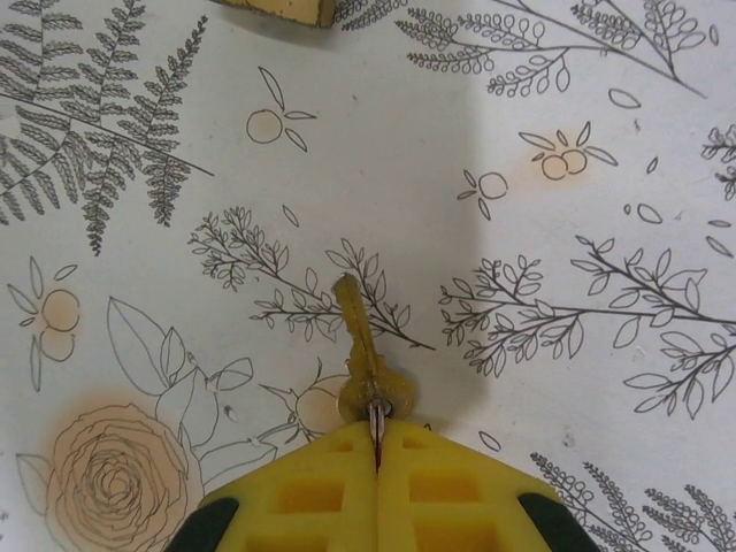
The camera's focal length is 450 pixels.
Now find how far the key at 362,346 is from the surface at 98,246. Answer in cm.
Roughly 6.9 centimeters.
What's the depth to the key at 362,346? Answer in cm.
Roughly 9.5 centimeters.
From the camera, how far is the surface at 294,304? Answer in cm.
Roughly 9.9 centimeters.
